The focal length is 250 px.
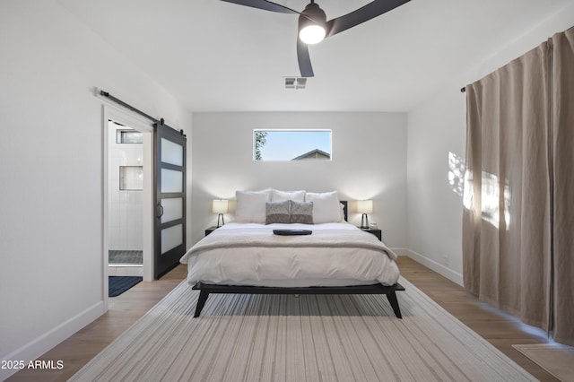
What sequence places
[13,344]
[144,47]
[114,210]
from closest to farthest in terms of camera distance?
1. [13,344]
2. [144,47]
3. [114,210]

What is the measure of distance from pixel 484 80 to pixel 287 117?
9.05 feet

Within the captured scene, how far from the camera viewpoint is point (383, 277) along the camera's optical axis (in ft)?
7.16

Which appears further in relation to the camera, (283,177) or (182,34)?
(283,177)

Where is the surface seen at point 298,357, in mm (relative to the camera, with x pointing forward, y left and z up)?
(1698, -75, -1119)

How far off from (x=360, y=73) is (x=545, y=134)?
1.81 meters

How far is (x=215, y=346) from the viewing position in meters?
1.82

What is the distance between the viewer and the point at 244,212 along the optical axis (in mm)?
3797

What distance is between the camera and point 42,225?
175 cm

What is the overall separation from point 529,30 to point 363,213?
2.83 metres

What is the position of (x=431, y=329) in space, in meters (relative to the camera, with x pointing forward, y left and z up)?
(2.03, -1.17, -1.11)

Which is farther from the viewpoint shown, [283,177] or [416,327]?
[283,177]

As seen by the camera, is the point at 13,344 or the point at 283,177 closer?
the point at 13,344

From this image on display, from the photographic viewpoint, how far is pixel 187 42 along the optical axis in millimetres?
2352

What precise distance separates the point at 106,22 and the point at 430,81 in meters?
3.52

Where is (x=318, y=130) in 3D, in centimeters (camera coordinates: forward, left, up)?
(450, -57, 108)

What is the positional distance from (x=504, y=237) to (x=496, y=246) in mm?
115

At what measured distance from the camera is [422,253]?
154 inches

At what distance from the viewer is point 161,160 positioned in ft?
11.0

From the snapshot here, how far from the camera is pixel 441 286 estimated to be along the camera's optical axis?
2.97 m

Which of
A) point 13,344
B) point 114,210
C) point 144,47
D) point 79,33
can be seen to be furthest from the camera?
point 114,210

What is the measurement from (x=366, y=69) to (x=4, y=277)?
3488mm

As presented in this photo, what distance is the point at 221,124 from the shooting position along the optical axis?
176 inches
